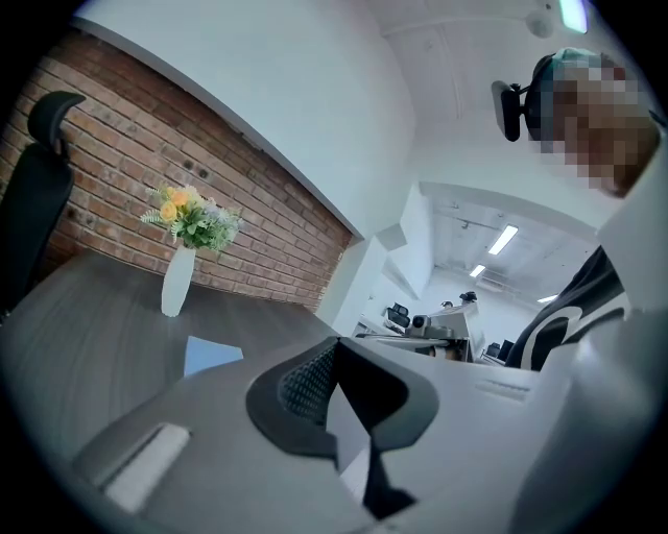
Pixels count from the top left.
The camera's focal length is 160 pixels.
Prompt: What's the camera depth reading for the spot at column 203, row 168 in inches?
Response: Approximately 17.8 inches.

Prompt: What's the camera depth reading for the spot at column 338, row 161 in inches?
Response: Approximately 30.1 inches.

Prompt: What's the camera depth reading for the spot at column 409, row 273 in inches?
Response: Approximately 102.9 inches.

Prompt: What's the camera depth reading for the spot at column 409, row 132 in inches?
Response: Approximately 48.5 inches.

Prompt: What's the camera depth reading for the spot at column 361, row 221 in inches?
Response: Approximately 43.0 inches.

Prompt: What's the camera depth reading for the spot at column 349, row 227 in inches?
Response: Approximately 44.6 inches.

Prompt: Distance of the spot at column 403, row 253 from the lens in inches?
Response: Approximately 80.4 inches.

